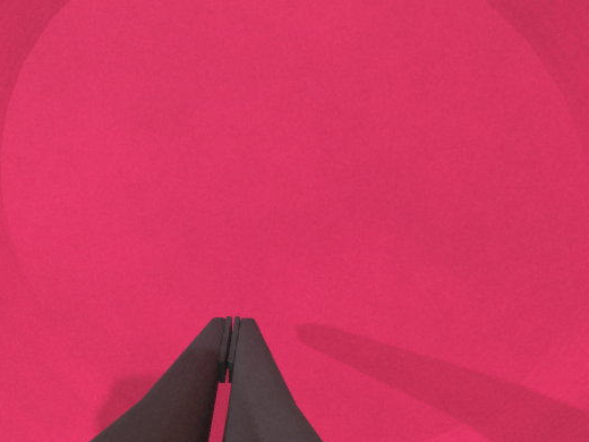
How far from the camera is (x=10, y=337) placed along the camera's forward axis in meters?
0.134

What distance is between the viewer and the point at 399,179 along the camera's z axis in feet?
0.318

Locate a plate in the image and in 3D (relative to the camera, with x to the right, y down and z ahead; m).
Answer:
(287, 201), at (-0.002, -0.005, 0.103)

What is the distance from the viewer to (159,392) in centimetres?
7.5

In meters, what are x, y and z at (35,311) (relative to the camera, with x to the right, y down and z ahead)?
(-0.084, 0.029, 0.132)

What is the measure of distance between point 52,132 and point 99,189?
1.8 centimetres

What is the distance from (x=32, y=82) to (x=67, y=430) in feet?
0.392

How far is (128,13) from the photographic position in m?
0.090

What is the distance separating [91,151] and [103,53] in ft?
0.080

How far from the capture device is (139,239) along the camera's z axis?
0.115 metres

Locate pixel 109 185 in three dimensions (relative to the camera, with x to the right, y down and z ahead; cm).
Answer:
(-4.9, -0.9, 10.9)

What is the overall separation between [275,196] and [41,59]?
0.063m

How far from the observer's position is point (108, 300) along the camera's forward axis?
0.126 metres

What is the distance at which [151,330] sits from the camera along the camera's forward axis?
0.129 m

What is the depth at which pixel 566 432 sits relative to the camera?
0.115m
